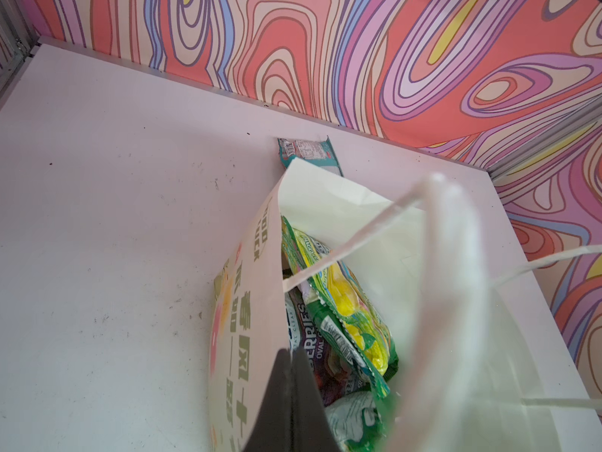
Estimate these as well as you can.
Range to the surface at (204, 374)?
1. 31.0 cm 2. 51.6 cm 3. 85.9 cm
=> 1. 31.0 cm
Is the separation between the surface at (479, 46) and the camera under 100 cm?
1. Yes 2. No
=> 1. Yes
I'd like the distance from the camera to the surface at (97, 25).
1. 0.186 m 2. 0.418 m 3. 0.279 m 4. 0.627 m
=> 2. 0.418 m
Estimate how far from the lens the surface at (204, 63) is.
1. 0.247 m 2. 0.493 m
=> 2. 0.493 m
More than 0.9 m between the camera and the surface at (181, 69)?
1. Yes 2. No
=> 2. No
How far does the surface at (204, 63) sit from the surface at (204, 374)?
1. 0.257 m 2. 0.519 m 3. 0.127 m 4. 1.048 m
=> 2. 0.519 m
